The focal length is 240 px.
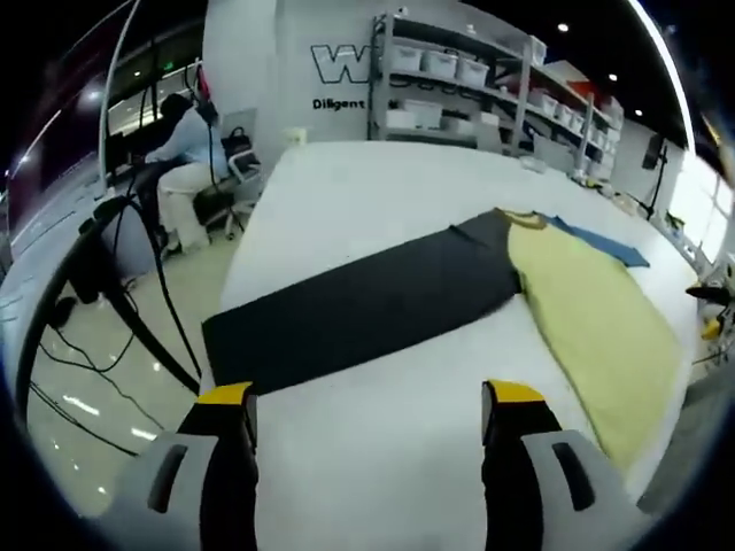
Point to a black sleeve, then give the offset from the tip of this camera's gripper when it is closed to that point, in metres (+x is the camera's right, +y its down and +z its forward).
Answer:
[368,303], offset (-0.001, -0.025, 0.089)

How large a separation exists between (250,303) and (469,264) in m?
0.234

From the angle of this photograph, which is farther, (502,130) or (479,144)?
(502,130)

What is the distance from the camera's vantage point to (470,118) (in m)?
2.118

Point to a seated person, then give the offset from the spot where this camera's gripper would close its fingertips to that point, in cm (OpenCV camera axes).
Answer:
(184, 144), offset (-128.8, -94.9, 99.0)

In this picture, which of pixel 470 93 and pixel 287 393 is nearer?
pixel 287 393

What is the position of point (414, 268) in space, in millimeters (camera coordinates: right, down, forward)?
(44, -7, 256)

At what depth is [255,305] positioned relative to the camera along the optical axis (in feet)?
0.665

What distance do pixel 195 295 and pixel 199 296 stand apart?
3.4 cm

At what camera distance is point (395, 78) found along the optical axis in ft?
6.338

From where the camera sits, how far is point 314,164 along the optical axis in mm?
569

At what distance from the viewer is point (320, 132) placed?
216.3 cm

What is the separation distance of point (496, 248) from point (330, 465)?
302 millimetres

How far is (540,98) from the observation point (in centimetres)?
177.2

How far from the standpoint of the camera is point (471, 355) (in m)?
0.176

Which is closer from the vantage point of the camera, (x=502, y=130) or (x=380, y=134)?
(x=380, y=134)

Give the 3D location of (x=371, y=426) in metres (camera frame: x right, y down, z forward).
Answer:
(-0.001, 0.095, 0.133)

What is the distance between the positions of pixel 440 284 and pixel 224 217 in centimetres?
211.3

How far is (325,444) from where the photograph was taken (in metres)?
0.121
